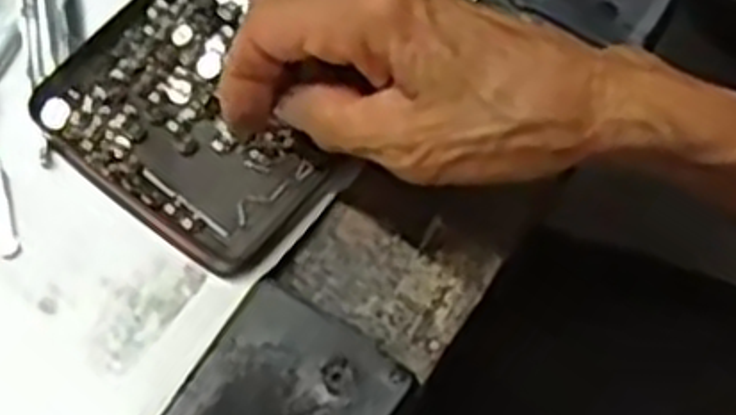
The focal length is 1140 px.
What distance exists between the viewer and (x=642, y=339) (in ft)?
1.460

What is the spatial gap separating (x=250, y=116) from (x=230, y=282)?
0.053 meters

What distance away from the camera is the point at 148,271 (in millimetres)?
366

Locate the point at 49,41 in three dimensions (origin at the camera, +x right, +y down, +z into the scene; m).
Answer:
(-0.114, -0.059, 0.398)

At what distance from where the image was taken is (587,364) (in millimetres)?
438

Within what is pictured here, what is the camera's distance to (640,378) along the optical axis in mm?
438

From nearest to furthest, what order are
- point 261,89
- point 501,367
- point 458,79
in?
point 458,79 < point 261,89 < point 501,367

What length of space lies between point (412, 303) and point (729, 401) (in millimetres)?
139

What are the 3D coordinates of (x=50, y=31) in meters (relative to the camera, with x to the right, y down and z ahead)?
(-0.114, -0.063, 0.400)

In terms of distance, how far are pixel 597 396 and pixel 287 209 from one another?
14.0 centimetres

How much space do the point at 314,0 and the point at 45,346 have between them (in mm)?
136

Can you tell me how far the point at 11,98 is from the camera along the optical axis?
1.274 feet

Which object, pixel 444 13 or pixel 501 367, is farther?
pixel 501 367

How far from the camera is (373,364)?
348 millimetres

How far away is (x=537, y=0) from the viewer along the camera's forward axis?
42.2cm

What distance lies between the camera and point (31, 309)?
35.8 cm

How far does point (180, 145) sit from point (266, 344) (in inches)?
3.17

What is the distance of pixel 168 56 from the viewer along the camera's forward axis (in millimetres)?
398

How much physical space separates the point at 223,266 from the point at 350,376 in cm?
5.5

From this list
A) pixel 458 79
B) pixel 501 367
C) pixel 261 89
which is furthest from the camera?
pixel 501 367

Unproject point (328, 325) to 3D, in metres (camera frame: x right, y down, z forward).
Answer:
(-0.012, 0.036, 0.353)

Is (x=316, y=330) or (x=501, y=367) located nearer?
(x=316, y=330)
